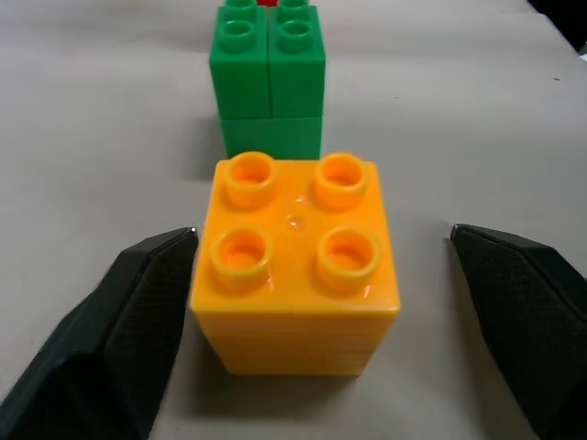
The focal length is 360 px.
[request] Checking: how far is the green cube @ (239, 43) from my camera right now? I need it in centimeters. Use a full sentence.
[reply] The range from the camera to the green cube @ (239, 43) is 9.3 centimeters.
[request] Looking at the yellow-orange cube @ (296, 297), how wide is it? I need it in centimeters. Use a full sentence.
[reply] The yellow-orange cube @ (296, 297) is approximately 3.5 centimeters in width.
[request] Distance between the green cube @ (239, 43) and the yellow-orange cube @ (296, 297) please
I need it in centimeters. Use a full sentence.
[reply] As the crow flies, the green cube @ (239, 43) to the yellow-orange cube @ (296, 297) is 6.9 centimeters.
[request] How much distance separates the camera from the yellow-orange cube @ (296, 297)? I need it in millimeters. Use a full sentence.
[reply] The yellow-orange cube @ (296, 297) appears at a camera distance of 60 millimeters.
